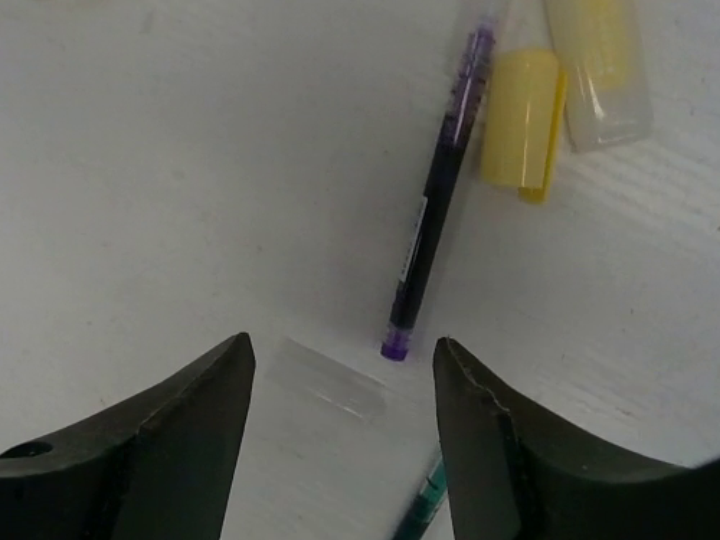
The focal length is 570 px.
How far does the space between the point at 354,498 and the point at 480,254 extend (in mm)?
109

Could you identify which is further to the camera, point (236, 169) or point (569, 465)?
point (236, 169)

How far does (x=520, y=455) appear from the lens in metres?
0.074

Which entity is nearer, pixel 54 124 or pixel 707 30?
pixel 707 30

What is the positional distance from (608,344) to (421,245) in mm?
72

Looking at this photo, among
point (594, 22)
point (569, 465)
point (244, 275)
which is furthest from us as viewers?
point (244, 275)

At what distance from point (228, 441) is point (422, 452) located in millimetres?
109

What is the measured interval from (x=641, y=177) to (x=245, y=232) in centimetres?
13.7

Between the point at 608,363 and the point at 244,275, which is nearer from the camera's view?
the point at 608,363

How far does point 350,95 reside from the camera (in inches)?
7.61

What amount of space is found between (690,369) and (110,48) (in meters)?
0.234

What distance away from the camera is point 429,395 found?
8.11 inches

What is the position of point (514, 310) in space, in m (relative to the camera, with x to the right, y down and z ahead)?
(0.053, 0.014, 0.194)

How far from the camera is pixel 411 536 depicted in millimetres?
214

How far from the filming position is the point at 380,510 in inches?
8.62

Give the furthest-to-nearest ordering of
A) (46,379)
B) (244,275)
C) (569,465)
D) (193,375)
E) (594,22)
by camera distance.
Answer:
(46,379) > (244,275) > (594,22) > (193,375) > (569,465)

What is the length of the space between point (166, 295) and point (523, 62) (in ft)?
0.504

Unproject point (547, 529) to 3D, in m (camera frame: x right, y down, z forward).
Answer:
(0.020, 0.028, 0.060)

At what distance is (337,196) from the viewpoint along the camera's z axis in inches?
7.89

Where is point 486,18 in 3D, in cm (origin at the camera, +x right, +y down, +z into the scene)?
(4.0, -7.9, 17.9)

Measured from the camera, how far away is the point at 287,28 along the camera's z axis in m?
0.194

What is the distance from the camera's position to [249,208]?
0.208 meters

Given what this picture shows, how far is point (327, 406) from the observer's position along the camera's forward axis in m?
0.216
